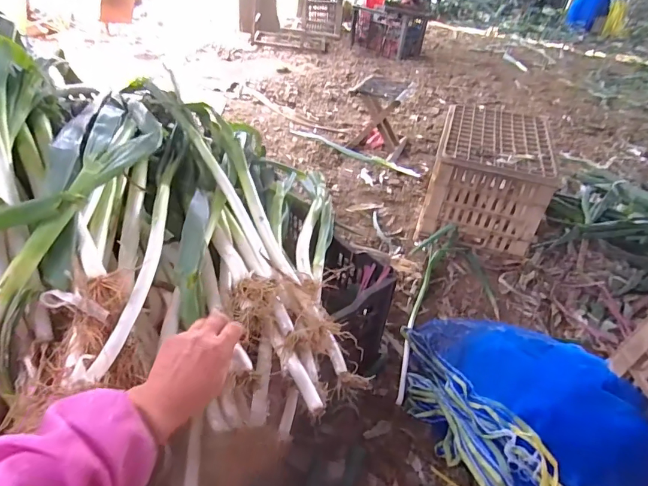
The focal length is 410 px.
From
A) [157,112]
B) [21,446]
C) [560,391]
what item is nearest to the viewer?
[21,446]

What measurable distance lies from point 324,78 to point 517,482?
90.00 inches

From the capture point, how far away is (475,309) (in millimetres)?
1120

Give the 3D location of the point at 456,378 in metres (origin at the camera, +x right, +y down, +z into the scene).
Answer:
(0.277, 0.285, 0.867)

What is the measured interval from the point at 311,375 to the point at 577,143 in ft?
6.690

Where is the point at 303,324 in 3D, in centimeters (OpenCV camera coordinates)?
(-3.1, 12.6, 64.2)

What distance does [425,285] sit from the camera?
3.735 feet

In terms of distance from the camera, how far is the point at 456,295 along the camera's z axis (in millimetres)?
1150

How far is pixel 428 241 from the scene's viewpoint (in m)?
1.267

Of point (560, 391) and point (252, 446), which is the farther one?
point (560, 391)

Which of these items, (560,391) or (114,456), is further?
(560,391)

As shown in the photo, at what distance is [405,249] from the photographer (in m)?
1.263

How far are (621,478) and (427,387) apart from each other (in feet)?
1.164

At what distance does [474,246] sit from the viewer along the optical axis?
127.7cm

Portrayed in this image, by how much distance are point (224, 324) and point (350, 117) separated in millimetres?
1790

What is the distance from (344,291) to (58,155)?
0.574 metres

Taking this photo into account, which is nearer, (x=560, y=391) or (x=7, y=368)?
(x=7, y=368)

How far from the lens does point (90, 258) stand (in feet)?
1.726

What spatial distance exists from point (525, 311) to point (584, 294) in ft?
0.666

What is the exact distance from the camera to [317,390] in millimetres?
561

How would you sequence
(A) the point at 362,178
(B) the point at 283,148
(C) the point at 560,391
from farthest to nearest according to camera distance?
(B) the point at 283,148
(A) the point at 362,178
(C) the point at 560,391

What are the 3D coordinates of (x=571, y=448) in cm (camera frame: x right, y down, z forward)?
(43.4, 36.1, 72.5)

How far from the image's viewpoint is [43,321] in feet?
1.562
